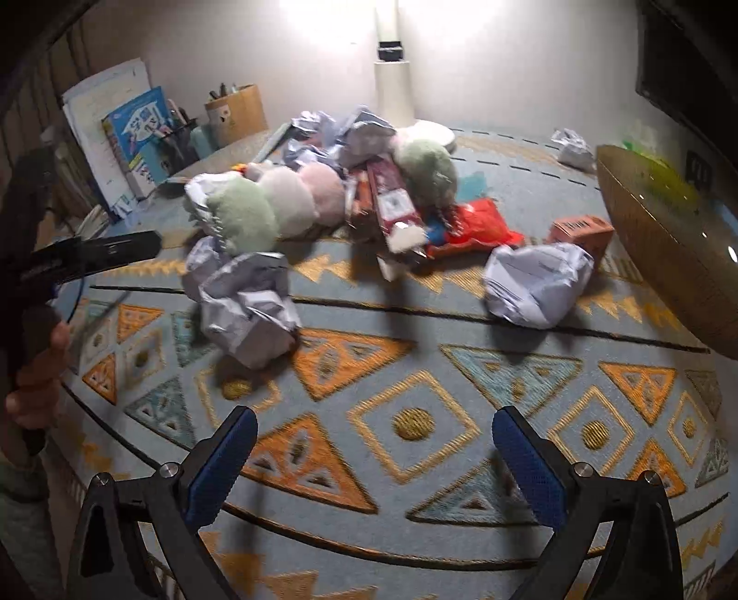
The distance between the lens and point (384, 186) is 161 mm.
Point (429, 177) lies at roughly 156 mm from the camera.
In this image, the depth of point (303, 242) is roughly 210 mm.
